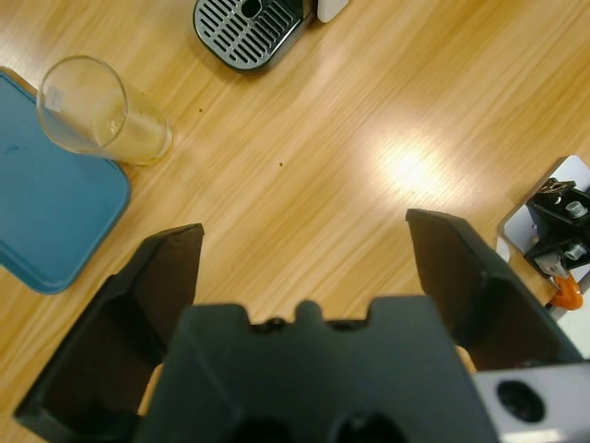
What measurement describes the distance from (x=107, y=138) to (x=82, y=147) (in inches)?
2.64

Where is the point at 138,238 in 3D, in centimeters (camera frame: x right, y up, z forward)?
(-17.9, 0.1, 30.1)

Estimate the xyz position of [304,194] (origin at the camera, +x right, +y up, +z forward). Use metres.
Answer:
(0.004, 0.048, 0.293)

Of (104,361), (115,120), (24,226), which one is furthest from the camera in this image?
(24,226)

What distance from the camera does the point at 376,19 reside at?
0.270 metres

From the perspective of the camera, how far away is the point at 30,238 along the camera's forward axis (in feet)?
0.985

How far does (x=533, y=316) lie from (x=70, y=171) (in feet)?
1.272

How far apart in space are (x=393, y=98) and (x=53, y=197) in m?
0.378

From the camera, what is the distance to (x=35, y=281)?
302 millimetres

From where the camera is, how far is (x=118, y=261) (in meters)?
0.304

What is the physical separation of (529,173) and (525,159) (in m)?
0.015

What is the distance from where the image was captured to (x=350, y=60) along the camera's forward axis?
0.275 meters

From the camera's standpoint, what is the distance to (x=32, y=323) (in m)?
0.314

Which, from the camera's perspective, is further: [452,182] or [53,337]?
[53,337]

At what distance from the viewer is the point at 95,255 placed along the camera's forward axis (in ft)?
0.996

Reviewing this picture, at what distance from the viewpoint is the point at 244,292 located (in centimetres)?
30.8

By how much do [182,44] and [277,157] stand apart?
14.6 centimetres

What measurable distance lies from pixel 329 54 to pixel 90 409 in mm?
319

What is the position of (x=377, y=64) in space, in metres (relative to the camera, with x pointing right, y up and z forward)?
(0.077, 0.176, 0.275)

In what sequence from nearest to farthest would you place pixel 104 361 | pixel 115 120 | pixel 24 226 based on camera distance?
1. pixel 104 361
2. pixel 115 120
3. pixel 24 226

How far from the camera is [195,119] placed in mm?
284

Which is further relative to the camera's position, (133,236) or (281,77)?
(133,236)
